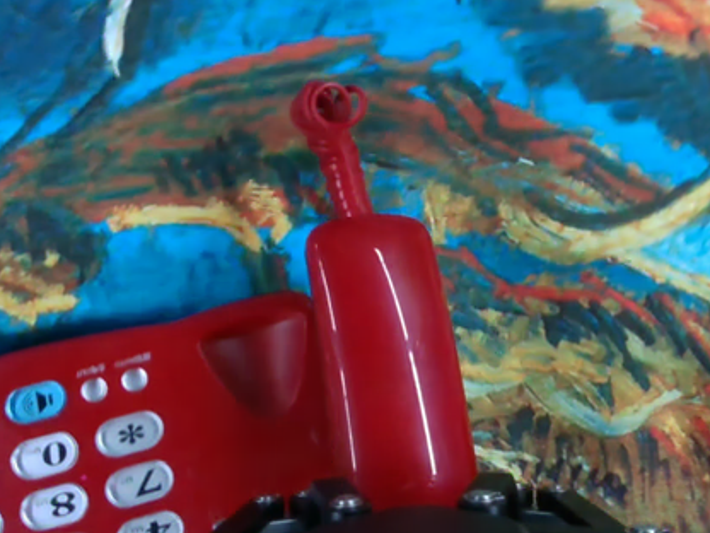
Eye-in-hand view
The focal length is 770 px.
**Question:** how far away is the surface at (219, 359) from the camera in this shot
A) 22.5 inches
B) 11.9 inches
**Answer:** B

**Question:** Please give distance of the surface at (219, 359) from the surface at (507, 113).
A) 6.3 inches
B) 3.6 inches
**Answer:** A

**Question:** The surface at (678, 9) from the surface at (560, 125), distance?
A) 7.4 inches
B) 1.8 inches
C) 4.7 inches
D) 2.9 inches
**Answer:** D

**Question:** Estimate the distance from the camera to the surface at (647, 361).
A) 49.4 inches
B) 25.5 inches
C) 95.6 inches
D) 13.2 inches
**Answer:** D

**Question:** What's the depth of the surface at (560, 125) in this frame?
A) 1.9 inches
B) 13.1 inches
C) 6.8 inches
D) 3.6 inches
**Answer:** B

**Question:** How far from the camera would you say the surface at (678, 9) is?
A) 13.2 inches
B) 6.5 inches
C) 3.2 inches
D) 26.8 inches
**Answer:** A

**Question:** The surface at (647, 361) to the surface at (393, 197), how far?
A) 2.7 inches
B) 10.5 inches
C) 1.4 inches
D) 5.3 inches
**Answer:** D

